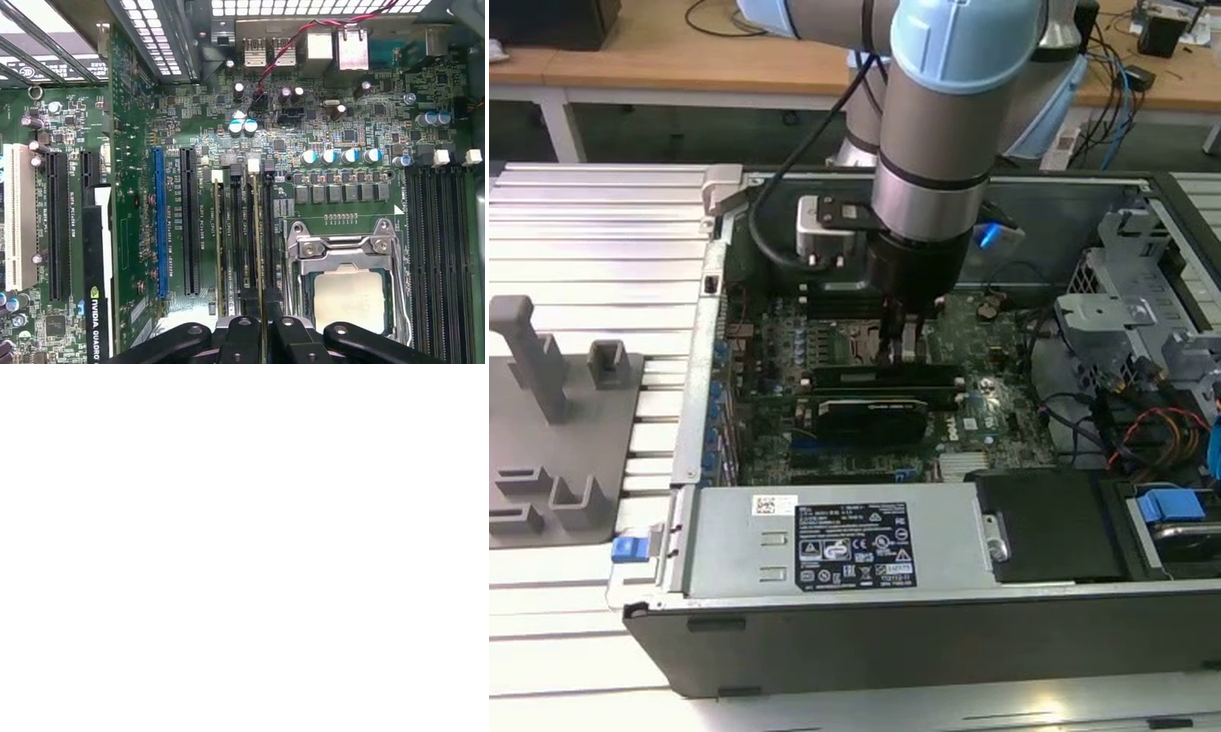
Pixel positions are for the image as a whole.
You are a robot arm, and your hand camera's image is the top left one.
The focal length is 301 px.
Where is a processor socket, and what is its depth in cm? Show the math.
Location: (349, 296)
Edge pixels: (283, 284), (404, 281)
Span in pixels = √((404 − 283)² + (284 − 281)²) = 121 px
Real span ≈ 7.7 cm
Distance = focal length × real span ÷ span in pixels = 301 × 7.7 ÷ 121 = 19.2 cm
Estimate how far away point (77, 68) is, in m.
0.168
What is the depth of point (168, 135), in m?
0.191
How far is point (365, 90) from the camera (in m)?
0.186
